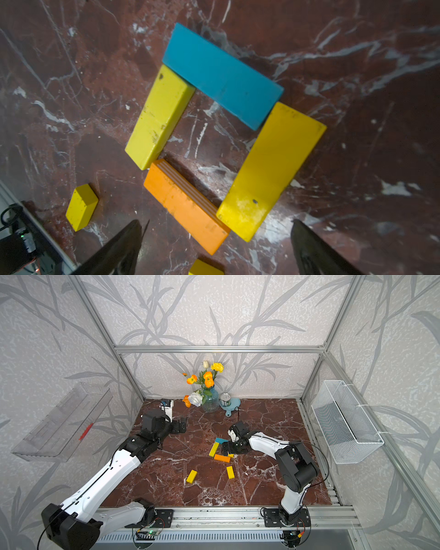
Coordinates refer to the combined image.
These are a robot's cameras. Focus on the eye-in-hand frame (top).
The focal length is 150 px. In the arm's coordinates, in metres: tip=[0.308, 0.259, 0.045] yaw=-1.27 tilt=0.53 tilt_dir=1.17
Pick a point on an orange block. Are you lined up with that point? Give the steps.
Orange block: at (188, 207)
Spot straight below the gripper: (227, 207)
Gap right in the image ≈ -0.035 m
Gap up in the image ≈ -0.009 m
Image right, in the arm's axes = (cos(yaw), sin(yaw)) = (cos(-1.27), sin(-1.27)) = (0.296, -0.955)
Image up, in the arm's axes = (-sin(yaw), cos(yaw)) = (0.955, 0.296)
Move = gap right × image right + gap up × image up = -0.035 × (0.296, -0.955) + (-0.009) × (0.955, 0.296) = (-0.019, 0.031) m
Target = tip + move = (0.308, 0.259) + (-0.019, 0.031) = (0.289, 0.290) m
Distance to move = √((-0.019)² + 0.031²) = 0.036 m
Lined up (within 0.02 m)? 0.036 ≥ 0.02, so no
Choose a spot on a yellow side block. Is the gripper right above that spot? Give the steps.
Yellow side block: at (272, 169)
Spot straight below the gripper: (227, 207)
Gap right in the image ≈ 0.029 m
Gap up in the image ≈ 0.032 m
Image right, in the arm's axes = (cos(yaw), sin(yaw)) = (cos(-1.27), sin(-1.27)) = (0.296, -0.955)
Image up, in the arm's axes = (-sin(yaw), cos(yaw)) = (0.955, 0.296)
Move = gap right × image right + gap up × image up = 0.029 × (0.296, -0.955) + 0.032 × (0.955, 0.296) = (0.039, -0.018) m
Target = tip + move = (0.308, 0.259) + (0.039, -0.018) = (0.347, 0.241) m
Distance to move = √(0.039² + (-0.018)²) = 0.043 m
Lined up (within 0.02 m)? 0.043 ≥ 0.02, so no
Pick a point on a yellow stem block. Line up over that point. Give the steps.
Yellow stem block: at (159, 117)
Spot straight below the gripper: (227, 207)
Gap right in the image ≈ -0.062 m
Gap up in the image ≈ 0.062 m
Image right, in the arm's axes = (cos(yaw), sin(yaw)) = (cos(-1.27), sin(-1.27)) = (0.296, -0.955)
Image up, in the arm's axes = (-sin(yaw), cos(yaw)) = (0.955, 0.296)
Move = gap right × image right + gap up × image up = -0.062 × (0.296, -0.955) + 0.062 × (0.955, 0.296) = (0.041, 0.078) m
Target = tip + move = (0.308, 0.259) + (0.041, 0.078) = (0.349, 0.337) m
Distance to move = √(0.041² + 0.078²) = 0.088 m
Lined up before moving (within 0.02 m)? 0.088 ≥ 0.02, so no
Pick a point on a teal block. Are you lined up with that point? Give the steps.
Teal block: at (222, 78)
Spot straight below the gripper: (227, 207)
Gap right in the image ≈ -0.005 m
Gap up in the image ≈ 0.088 m
Image right, in the arm's axes = (cos(yaw), sin(yaw)) = (cos(-1.27), sin(-1.27)) = (0.296, -0.955)
Image up, in the arm's axes = (-sin(yaw), cos(yaw)) = (0.955, 0.296)
Move = gap right × image right + gap up × image up = -0.005 × (0.296, -0.955) + 0.088 × (0.955, 0.296) = (0.083, 0.031) m
Target = tip + move = (0.308, 0.259) + (0.083, 0.031) = (0.391, 0.290) m
Distance to move = √(0.083² + 0.031²) = 0.089 m
Lined up (within 0.02 m)? 0.089 ≥ 0.02, so no
